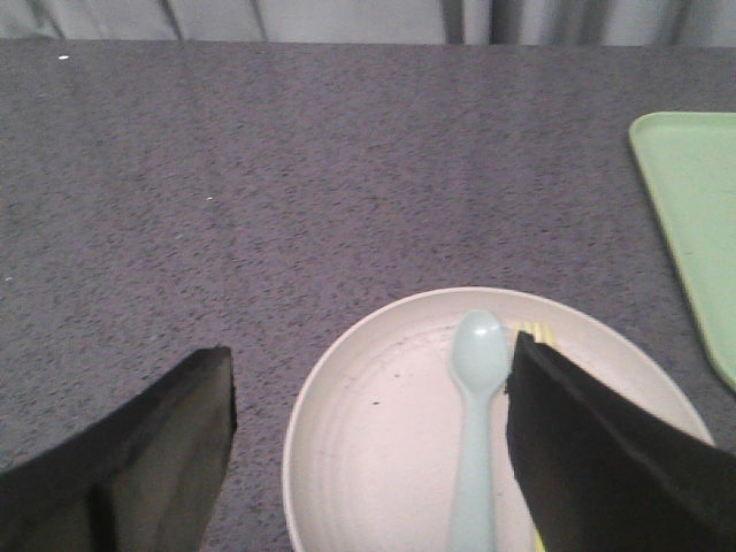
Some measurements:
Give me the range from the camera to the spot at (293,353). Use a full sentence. The z-distance from the camera to the spot at (293,353) is 33.8 cm.
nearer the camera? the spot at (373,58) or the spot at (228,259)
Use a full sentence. Depth-wise, of the spot at (373,58) and the spot at (228,259), the nearer is the spot at (228,259).
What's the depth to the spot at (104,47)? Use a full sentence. Along the camera's viewing axis, the spot at (104,47) is 61.7 cm out.
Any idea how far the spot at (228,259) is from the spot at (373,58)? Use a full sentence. The Euclidean distance from the spot at (228,259) to the spot at (373,58) measures 29.0 cm.
